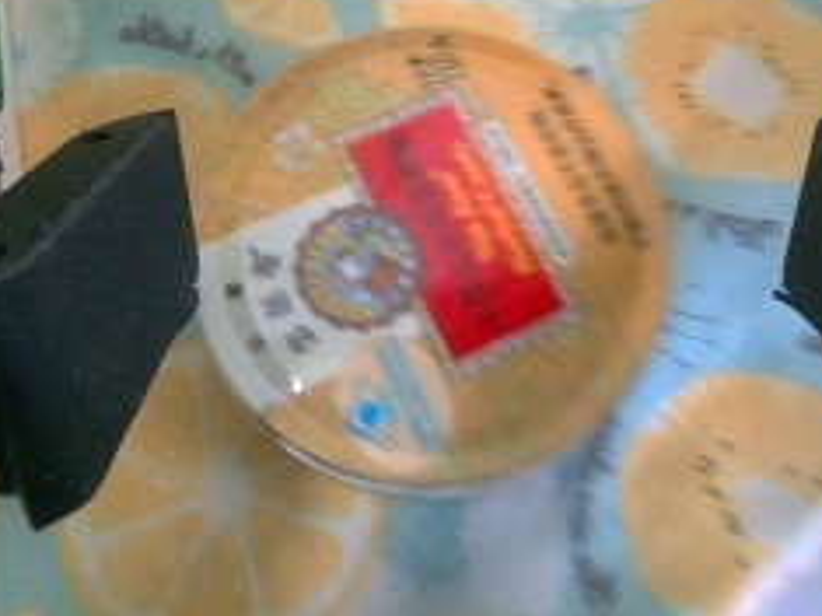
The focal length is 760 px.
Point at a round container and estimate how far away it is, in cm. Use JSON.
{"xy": [431, 271], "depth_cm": 11.0}
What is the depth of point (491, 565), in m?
0.114
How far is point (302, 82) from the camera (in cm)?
11.9
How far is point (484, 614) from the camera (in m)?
0.112
